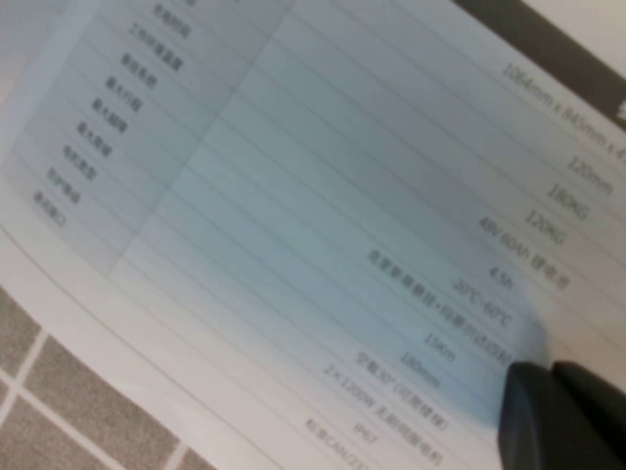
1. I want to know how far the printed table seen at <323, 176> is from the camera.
133 millimeters
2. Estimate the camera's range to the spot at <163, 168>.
141 millimeters
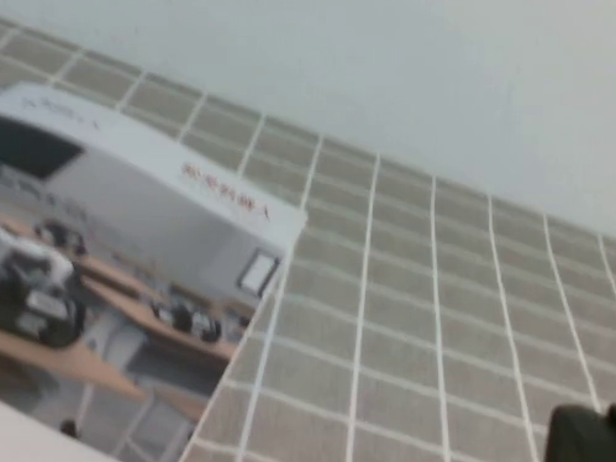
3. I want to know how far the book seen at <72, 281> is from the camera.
356 millimeters
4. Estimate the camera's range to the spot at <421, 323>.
445 millimeters
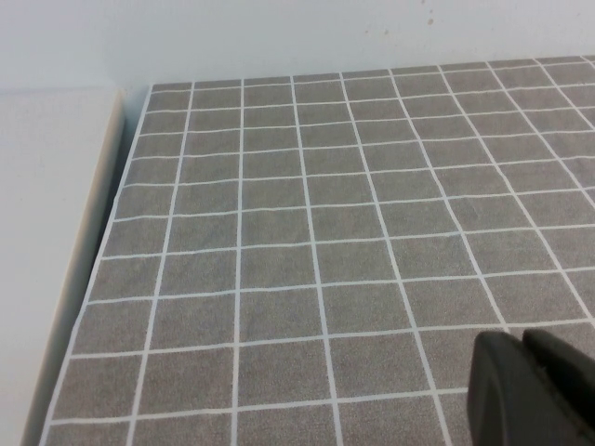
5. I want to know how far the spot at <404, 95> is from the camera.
553 millimeters
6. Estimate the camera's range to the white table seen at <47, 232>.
418 millimeters
